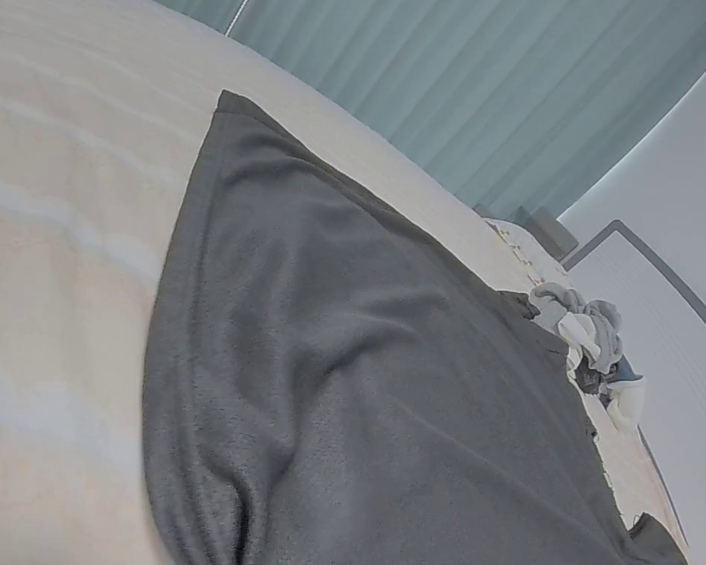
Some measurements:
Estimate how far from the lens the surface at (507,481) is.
Around 22.8cm
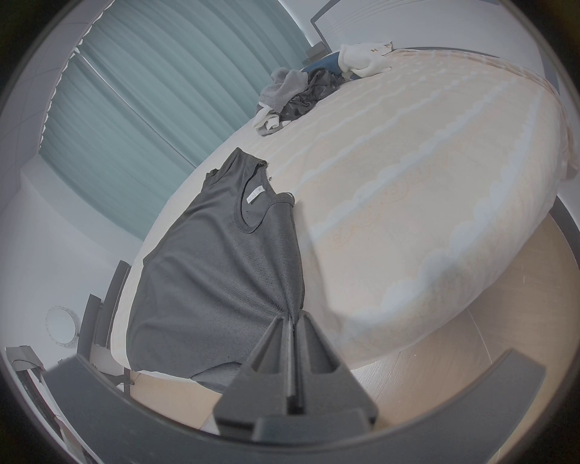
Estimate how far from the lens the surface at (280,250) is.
Around 12.2cm
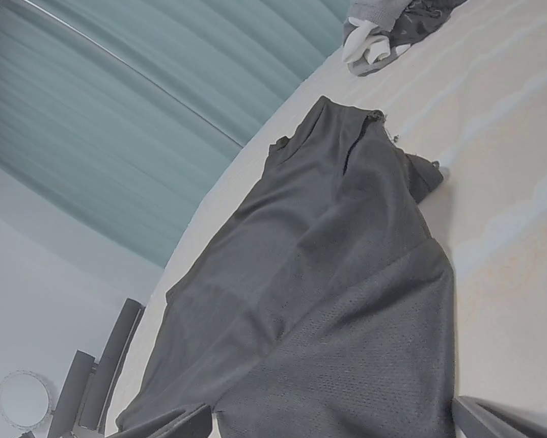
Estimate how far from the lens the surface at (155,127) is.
Around 190.8cm
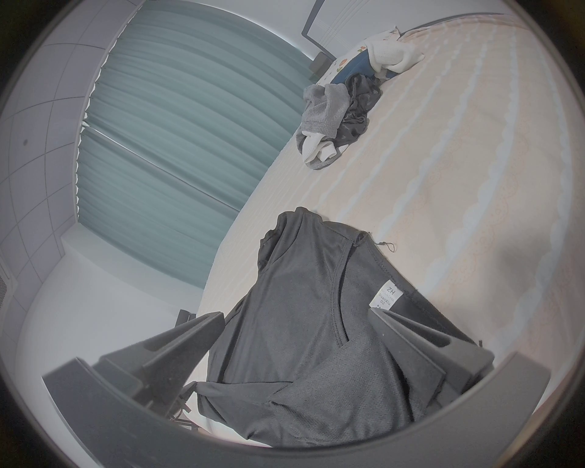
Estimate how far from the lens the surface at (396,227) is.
Around 15.1cm
